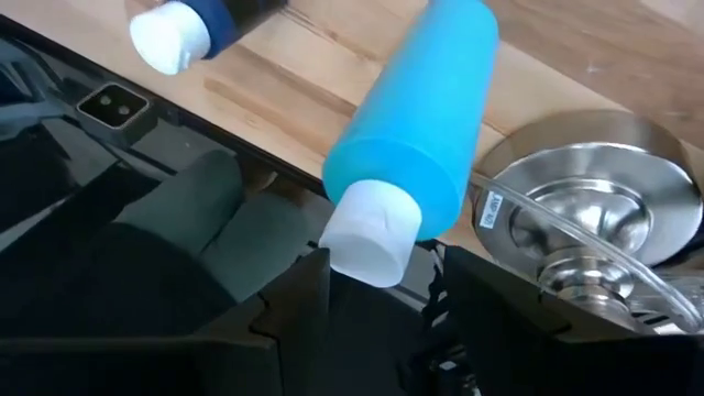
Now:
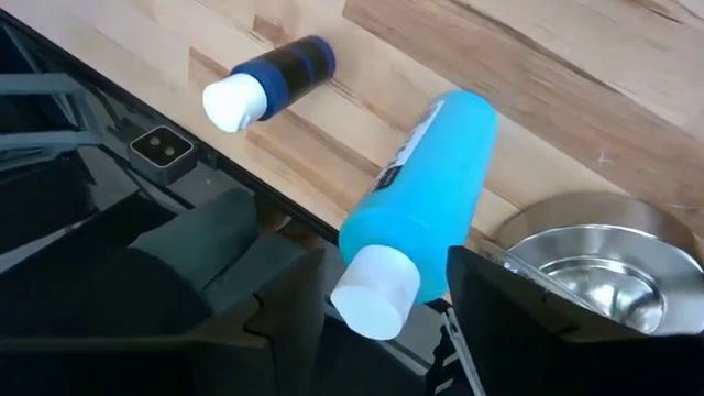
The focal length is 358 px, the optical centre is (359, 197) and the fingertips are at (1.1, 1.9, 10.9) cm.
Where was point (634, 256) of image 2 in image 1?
[622, 174]
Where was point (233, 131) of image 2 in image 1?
[174, 73]
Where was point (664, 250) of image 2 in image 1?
[654, 163]
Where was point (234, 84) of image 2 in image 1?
[166, 14]
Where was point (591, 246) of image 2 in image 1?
[578, 167]
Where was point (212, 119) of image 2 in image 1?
[147, 60]
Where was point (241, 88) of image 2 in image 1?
[174, 19]
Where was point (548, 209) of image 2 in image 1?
[534, 132]
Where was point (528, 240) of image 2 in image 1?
[514, 165]
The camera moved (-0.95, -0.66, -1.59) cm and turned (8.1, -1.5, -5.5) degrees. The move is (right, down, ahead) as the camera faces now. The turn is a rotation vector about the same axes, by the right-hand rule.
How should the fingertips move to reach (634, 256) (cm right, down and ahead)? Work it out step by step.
Match in image 1: (622, 174)
Lens distortion: small
With the camera's turn undone = (622, 174) rotated by (-8.1, 1.5, 5.5) degrees = (637, 251)
Parallax in y = 251 − 256 = -5 px, too small to triangulate
Estimated depth ≈ 20.1 cm
Right of the camera ≈ 15.6 cm
Down from the camera ≈ 3.4 cm
From the fingertips = (right, down, depth) − fingertips = (15.6, 3.4, 20.1) − (1.1, 1.9, 10.9) = (14.5, 1.5, 9.2) cm
Between the fingers? no
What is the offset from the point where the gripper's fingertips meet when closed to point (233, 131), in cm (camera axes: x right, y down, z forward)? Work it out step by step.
Match in image 1: (174, 73)
Lens distortion: small
With the camera's turn undone = (174, 73) rotated by (-8.1, 1.5, 5.5) degrees = (202, 113)
Parallax in x = 202 − 233 = -31 px
Pixels from centre = 202 − 359 = -157 px
Depth = (focal length × move right − pixels from centre × move ahead) / parallax = (358 × (-0.95) − (-157) × (-1.59)) / (-31) = (-340.1 − 249.63) / (-31) = -589.73 / (-31) = 19.0 cm
Right of the camera = (x − centre x) × depth / focal length = (233 − 359) × 19.0 / 358 = -6.7 cm
Down from the camera = (y − centre y) × depth / focal length = (131 − 197) × 19.0 / 358 = -3.5 cm
From the fingertips = (right, down, depth) − fingertips = (-6.7, -3.5, 19.0) − (1.1, 1.9, 10.9) = (-7.8, -5.4, 8.1) cm
Between the fingers? no
